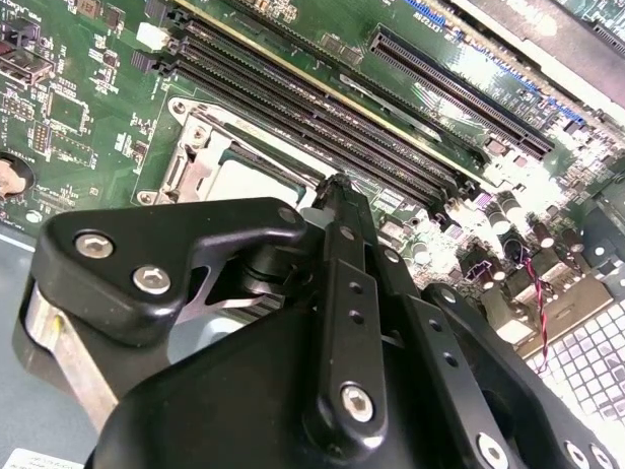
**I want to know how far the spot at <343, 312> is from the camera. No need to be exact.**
~84 mm

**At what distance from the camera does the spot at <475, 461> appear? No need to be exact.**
~61 mm

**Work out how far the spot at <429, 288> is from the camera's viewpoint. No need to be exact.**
~121 mm

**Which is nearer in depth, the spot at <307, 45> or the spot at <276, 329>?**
The spot at <276, 329>

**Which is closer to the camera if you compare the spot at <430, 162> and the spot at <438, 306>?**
The spot at <438, 306>

